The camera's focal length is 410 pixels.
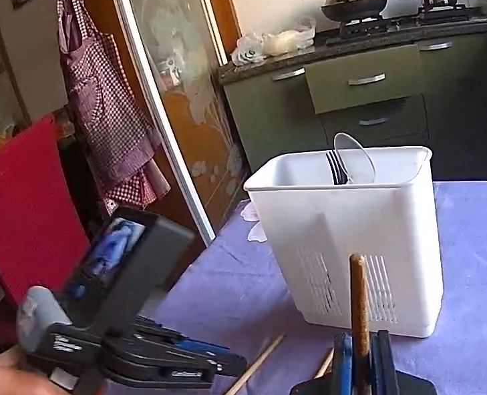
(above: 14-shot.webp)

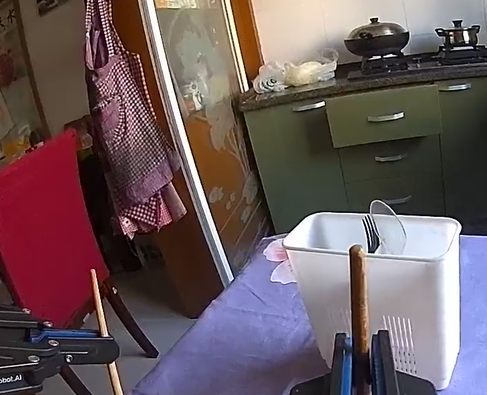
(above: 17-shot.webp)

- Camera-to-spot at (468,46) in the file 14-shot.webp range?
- It's roughly 1.5 meters from the lens.
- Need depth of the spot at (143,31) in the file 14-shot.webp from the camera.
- It's 1.4 meters away.
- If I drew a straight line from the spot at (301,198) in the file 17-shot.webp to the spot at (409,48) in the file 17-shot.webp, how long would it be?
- ~1.0 meters
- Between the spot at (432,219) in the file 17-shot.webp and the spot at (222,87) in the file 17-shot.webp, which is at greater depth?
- The more distant is the spot at (222,87) in the file 17-shot.webp.
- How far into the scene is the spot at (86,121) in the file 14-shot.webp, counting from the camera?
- Roughly 1.3 meters.
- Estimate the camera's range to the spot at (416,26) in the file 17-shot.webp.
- Estimated at 2.0 meters.
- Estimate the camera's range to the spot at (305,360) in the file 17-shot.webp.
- It's 0.4 meters away.
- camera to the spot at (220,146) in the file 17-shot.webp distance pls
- 1.7 meters, roughly.
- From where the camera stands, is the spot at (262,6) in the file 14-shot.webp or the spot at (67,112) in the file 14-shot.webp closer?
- That's the spot at (262,6) in the file 14-shot.webp.
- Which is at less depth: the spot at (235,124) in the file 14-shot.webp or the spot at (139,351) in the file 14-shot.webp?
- The spot at (139,351) in the file 14-shot.webp is closest.
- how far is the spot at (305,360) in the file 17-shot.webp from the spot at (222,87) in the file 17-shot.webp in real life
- Roughly 1.6 meters.
